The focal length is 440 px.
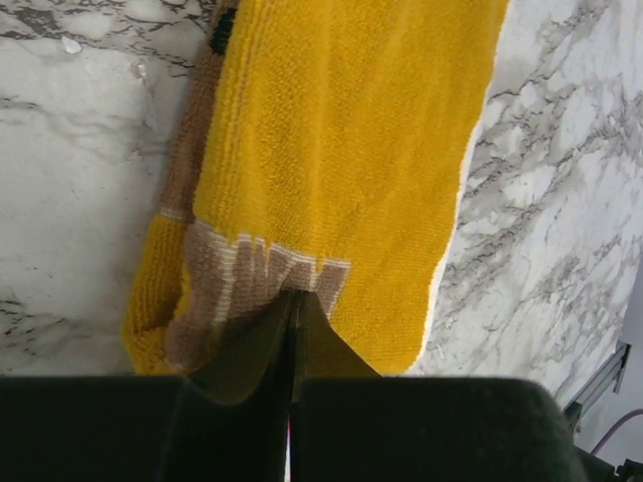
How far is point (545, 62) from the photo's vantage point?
10.07 inches

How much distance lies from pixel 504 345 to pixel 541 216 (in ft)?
0.330

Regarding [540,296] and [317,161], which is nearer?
[317,161]

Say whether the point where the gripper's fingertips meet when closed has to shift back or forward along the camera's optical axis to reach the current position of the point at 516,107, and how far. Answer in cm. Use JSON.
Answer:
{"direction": "forward", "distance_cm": 9.7}

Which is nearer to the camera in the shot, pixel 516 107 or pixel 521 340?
pixel 516 107

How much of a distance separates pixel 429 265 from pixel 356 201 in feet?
0.192

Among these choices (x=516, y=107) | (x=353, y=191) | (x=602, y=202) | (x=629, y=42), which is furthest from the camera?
(x=602, y=202)

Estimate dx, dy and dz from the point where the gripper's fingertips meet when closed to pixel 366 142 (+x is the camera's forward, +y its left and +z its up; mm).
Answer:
(5, -25, 55)

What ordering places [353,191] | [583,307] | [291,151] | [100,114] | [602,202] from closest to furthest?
[100,114], [291,151], [353,191], [602,202], [583,307]

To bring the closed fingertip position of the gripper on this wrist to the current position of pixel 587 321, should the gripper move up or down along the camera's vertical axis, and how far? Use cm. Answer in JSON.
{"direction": "down", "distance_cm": 7.2}

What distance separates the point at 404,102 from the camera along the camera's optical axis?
0.532 ft

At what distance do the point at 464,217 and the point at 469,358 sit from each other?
109 millimetres

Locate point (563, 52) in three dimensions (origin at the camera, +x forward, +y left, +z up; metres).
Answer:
(0.269, -0.149, 0.116)

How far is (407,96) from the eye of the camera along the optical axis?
0.533 ft

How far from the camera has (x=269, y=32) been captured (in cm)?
11.1

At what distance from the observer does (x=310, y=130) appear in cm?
12.9

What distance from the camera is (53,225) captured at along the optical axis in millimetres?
101

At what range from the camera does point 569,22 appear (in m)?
0.265

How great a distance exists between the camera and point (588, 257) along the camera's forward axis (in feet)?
1.408

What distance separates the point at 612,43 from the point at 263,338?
1.186 feet

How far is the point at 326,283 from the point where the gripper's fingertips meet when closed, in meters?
0.013

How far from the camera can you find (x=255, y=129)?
0.376 ft

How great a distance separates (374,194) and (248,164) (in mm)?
63

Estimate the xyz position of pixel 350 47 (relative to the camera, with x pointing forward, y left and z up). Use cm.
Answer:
(13.9, -0.9, 6.1)

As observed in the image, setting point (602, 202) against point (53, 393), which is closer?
point (53, 393)

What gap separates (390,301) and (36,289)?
0.127 metres

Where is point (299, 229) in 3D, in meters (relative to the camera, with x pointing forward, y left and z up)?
(0.135, 0.007, 0.004)
